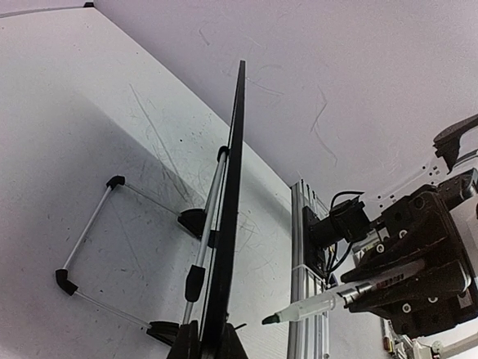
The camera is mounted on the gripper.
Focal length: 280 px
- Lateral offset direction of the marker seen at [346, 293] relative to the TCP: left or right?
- Right
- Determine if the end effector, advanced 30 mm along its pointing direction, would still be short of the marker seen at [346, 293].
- No
